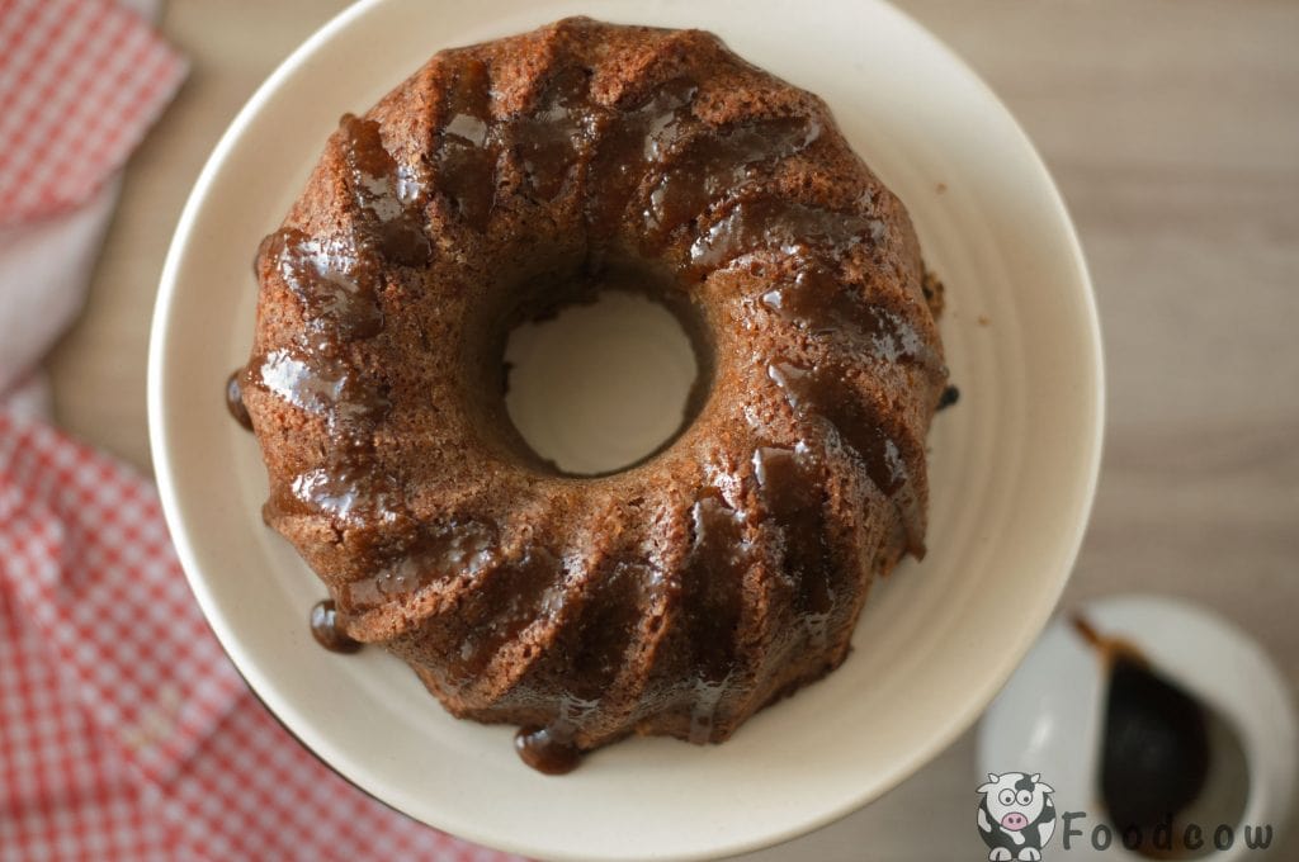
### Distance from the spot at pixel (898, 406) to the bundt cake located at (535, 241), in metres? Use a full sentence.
Going straight from the bundt cake located at (535, 241) to the spot at pixel (898, 406) covers 0.13 meters.

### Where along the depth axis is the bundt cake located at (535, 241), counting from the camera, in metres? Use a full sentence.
The range from the camera to the bundt cake located at (535, 241) is 0.54 meters.

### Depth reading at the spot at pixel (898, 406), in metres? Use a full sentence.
The depth at the spot at pixel (898, 406) is 0.53 meters.

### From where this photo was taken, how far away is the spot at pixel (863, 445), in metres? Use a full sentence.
The camera is separated from the spot at pixel (863, 445) by 0.52 meters.

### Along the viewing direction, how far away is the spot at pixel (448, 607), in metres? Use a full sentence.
The spot at pixel (448, 607) appears at a camera distance of 0.52 meters.

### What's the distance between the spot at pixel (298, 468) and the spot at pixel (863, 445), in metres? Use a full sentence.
Measured in 3D, the distance from the spot at pixel (298, 468) to the spot at pixel (863, 445) is 0.18 meters.

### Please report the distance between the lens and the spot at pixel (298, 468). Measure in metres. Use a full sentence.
The range from the camera to the spot at pixel (298, 468) is 0.53 meters.

